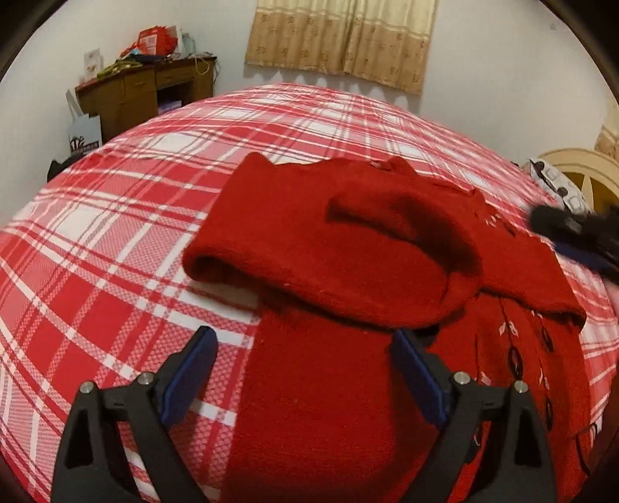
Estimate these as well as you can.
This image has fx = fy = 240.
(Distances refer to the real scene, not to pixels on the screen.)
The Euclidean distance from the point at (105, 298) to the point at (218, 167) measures 174 millimetres.
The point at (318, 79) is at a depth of 1567 millimetres.
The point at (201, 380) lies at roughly 86 millimetres from the camera.
